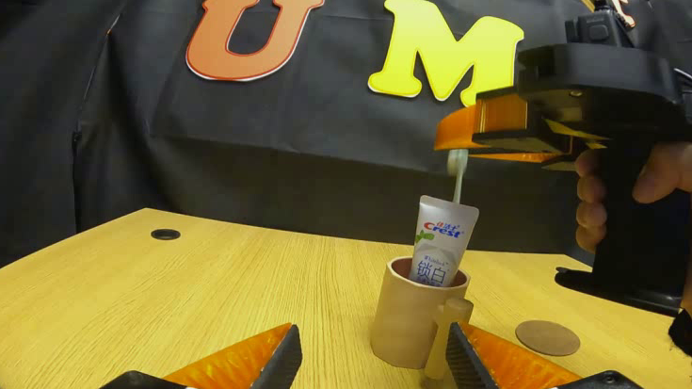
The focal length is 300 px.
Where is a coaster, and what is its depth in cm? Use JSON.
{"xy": [547, 337], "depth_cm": 29.0}
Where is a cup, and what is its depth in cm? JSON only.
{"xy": [410, 324], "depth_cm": 22.1}
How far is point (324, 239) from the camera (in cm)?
56.5
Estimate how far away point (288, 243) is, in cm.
50.7
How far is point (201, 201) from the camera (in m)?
0.537
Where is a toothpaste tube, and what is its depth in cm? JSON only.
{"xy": [442, 241], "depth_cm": 20.7}
